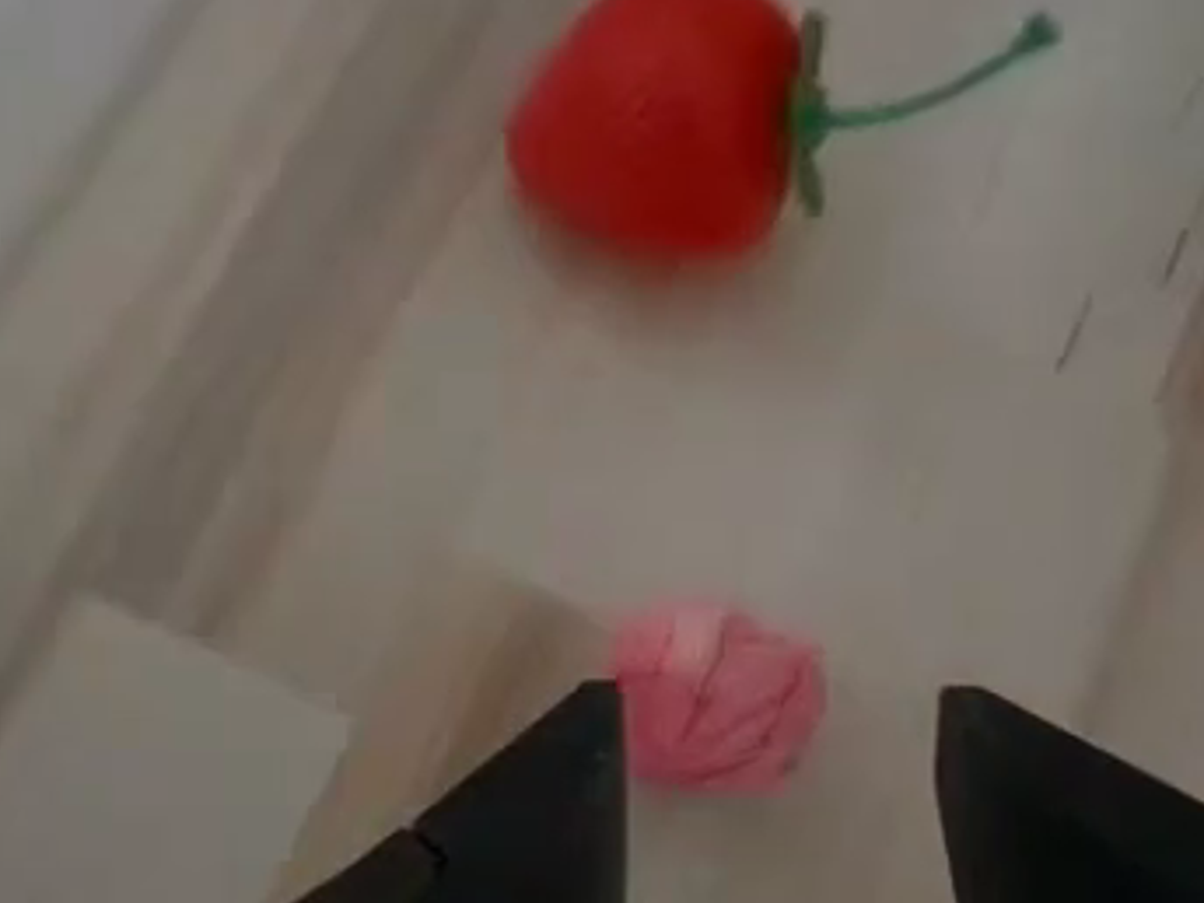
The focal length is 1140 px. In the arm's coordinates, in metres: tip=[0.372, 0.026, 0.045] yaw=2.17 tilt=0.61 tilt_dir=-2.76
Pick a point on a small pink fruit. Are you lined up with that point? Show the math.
Small pink fruit: pixel (715, 698)
Where the gripper would land if it went straight down: (720, 766)
Offset right in the picture ≈ -0.001 m
Offset up in the picture ≈ 0.008 m
Picture right, in the arm's axes = (cos(yaw), sin(yaw)) = (cos(2.17), sin(2.17)) = (-0.564, 0.826)
Picture up, in the arm's axes = (-sin(yaw), cos(yaw)) = (-0.826, -0.564)
Move = offset right × picture right + offset up × picture up = -0.001 × (-0.564, 0.826) + 0.008 × (-0.826, -0.564) = (-0.006, -0.005) m
New position = tip + move = (0.372, 0.026) + (-0.006, -0.005) = (0.366, 0.021) m
Length of the move = √((-0.006)² + (-0.005)²) = 0.008 m
Lined up (within 0.02 m)? 0.008 < 0.02, so yes
